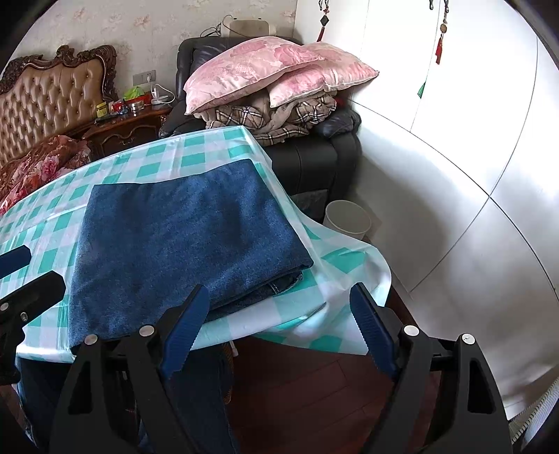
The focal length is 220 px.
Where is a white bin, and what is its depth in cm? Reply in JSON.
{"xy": [348, 218], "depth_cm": 101.4}
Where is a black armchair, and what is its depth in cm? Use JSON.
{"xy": [314, 157], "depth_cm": 85.5}
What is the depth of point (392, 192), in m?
0.84
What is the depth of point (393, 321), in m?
0.08
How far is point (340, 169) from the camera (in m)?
0.93
